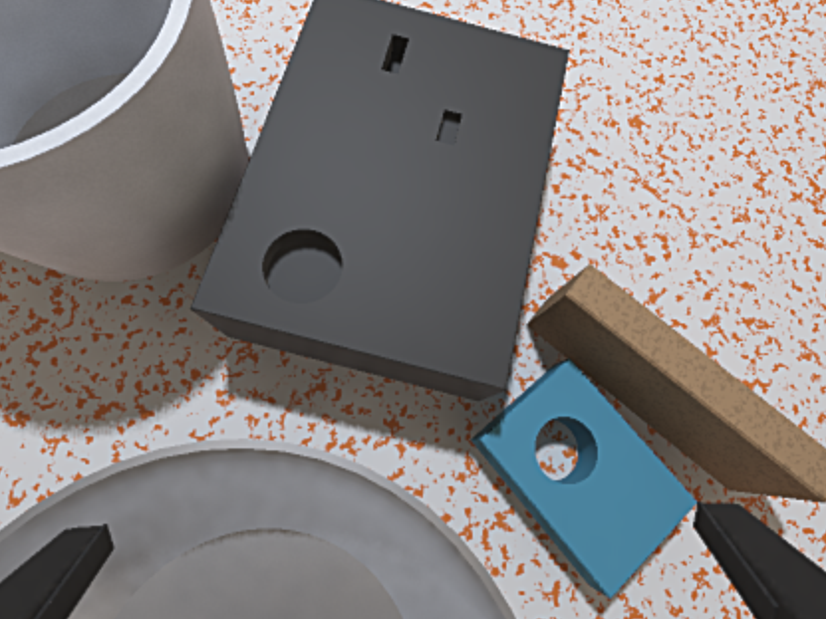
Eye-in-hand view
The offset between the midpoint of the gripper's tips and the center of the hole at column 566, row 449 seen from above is 6cm.
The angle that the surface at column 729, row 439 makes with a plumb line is 1 deg.
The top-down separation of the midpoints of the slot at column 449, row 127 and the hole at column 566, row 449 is 11cm.
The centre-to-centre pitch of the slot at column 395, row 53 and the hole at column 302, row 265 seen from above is 8cm.
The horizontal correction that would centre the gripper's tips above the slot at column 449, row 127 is 12cm.
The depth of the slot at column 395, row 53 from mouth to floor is 1cm.
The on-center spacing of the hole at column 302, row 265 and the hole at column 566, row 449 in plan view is 10cm.
